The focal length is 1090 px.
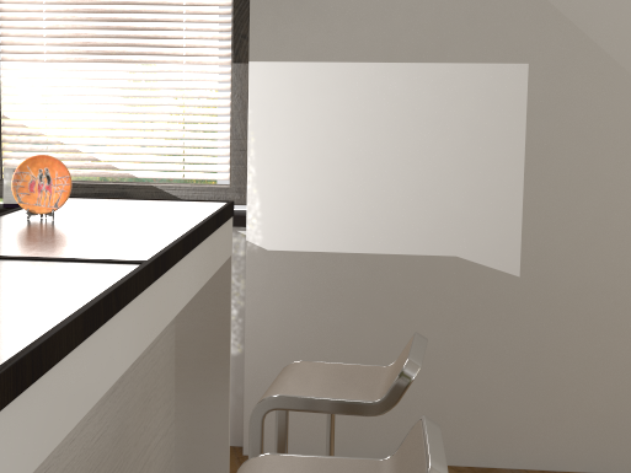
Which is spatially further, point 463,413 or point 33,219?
point 463,413

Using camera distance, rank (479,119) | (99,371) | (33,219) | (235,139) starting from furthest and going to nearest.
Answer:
(235,139), (479,119), (33,219), (99,371)

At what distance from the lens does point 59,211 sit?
349 cm

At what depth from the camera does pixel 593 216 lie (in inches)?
173

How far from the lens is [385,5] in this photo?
14.2 ft

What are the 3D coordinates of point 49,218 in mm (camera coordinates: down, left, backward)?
(-57, 814, -3313)

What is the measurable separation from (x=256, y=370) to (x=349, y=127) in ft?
3.54

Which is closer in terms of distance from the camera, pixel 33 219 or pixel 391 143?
pixel 33 219

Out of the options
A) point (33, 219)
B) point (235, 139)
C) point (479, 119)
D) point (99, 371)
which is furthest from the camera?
point (235, 139)

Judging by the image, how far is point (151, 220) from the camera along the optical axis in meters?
3.31

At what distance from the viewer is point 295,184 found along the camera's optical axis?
4.43 meters

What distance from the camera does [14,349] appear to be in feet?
5.32

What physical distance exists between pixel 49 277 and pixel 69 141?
261cm

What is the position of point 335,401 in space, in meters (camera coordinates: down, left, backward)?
(0.43, -0.05, -2.81)

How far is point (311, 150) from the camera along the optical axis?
4.41 metres

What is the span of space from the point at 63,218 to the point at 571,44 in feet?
6.98

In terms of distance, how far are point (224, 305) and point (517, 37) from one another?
61.0 inches

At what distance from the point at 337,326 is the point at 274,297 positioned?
0.28m

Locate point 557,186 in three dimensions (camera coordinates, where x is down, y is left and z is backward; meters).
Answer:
(-0.20, -0.96, -4.38)

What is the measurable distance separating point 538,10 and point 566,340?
1.31 m

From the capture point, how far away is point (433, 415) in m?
4.52

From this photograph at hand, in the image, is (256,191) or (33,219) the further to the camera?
(256,191)

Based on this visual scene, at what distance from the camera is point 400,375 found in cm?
278
